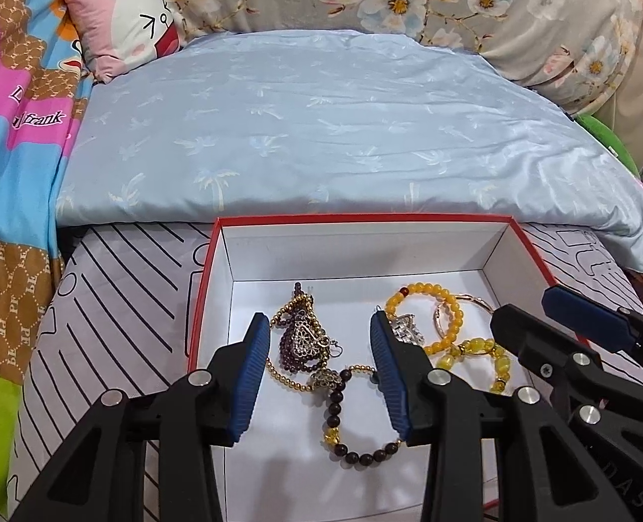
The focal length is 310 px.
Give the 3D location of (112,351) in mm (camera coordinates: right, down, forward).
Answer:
(-151, 69, 180)

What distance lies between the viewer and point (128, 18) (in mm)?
442

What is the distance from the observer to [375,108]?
1.333 ft

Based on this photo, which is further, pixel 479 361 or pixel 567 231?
pixel 567 231

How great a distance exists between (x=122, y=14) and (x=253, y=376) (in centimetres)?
81.2

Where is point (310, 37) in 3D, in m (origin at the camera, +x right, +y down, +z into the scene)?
(-0.029, -0.646, 0.723)

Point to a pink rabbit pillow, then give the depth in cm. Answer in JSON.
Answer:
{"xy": [128, 24], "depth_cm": 45.1}

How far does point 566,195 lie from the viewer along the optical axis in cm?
32.5

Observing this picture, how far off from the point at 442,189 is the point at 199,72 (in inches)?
19.83

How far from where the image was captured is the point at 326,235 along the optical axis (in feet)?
0.69

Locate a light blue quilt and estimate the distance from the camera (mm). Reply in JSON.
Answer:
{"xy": [318, 124], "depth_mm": 352}

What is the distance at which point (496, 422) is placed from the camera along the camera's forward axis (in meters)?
0.06

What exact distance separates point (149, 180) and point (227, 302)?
14.9 cm

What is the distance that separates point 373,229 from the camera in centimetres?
21.0

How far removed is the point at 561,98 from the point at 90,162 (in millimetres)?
1375

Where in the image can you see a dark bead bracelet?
[344,420]

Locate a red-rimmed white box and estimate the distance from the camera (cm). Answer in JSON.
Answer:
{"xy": [238, 259], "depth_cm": 21.8}

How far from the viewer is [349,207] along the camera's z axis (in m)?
0.26

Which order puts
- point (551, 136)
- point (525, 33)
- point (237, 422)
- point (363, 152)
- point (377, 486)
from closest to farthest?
1. point (237, 422)
2. point (377, 486)
3. point (363, 152)
4. point (551, 136)
5. point (525, 33)

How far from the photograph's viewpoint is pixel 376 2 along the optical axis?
0.69 m

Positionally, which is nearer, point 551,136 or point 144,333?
point 144,333

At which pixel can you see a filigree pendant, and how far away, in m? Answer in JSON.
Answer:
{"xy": [301, 339], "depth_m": 0.193}
